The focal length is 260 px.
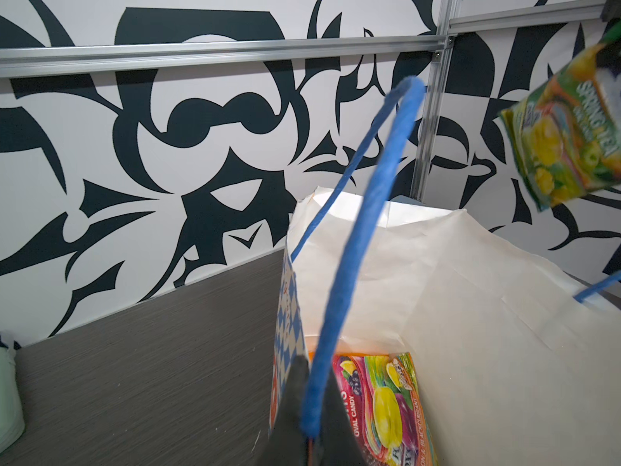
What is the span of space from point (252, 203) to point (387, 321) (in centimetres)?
40.1

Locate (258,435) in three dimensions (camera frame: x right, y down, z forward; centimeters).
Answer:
(-6.7, 24.3, 34.5)

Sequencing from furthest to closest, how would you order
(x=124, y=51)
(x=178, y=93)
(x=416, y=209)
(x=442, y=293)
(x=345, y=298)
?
(x=178, y=93), (x=124, y=51), (x=442, y=293), (x=416, y=209), (x=345, y=298)

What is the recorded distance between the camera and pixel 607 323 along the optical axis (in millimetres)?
175

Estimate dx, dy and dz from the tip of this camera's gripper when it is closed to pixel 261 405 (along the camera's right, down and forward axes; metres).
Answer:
(-0.067, 0.177, 0.277)

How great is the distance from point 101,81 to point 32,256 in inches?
11.73

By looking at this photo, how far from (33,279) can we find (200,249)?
0.272m

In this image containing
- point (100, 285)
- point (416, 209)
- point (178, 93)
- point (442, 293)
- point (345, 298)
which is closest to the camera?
point (345, 298)

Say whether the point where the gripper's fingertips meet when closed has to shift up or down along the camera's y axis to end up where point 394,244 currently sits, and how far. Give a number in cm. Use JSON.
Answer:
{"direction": "up", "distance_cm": 3.7}

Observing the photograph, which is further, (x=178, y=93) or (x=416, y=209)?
(x=178, y=93)

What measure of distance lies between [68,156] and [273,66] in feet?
1.262

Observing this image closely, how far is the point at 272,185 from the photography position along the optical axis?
62.0 cm

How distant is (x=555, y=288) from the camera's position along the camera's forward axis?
0.661 feet

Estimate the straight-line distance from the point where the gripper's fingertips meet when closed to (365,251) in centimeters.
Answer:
5.9

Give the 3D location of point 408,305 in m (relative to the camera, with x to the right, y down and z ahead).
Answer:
(0.120, 0.082, 0.321)

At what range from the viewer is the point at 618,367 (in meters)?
0.171

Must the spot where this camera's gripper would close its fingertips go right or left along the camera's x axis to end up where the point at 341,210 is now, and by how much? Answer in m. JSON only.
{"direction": "right", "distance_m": 0.031}

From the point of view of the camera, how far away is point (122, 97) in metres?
0.412

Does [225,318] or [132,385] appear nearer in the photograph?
[132,385]

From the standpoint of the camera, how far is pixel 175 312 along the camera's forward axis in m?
0.509

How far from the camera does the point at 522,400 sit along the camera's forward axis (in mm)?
224

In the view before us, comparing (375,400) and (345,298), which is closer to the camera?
(345,298)

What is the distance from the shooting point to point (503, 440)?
9.32 inches

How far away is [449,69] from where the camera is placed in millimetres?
704

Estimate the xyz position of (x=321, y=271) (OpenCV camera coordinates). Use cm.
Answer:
(1.2, 3.6, 27.2)

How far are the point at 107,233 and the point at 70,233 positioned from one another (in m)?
0.052

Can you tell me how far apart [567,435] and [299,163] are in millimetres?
572
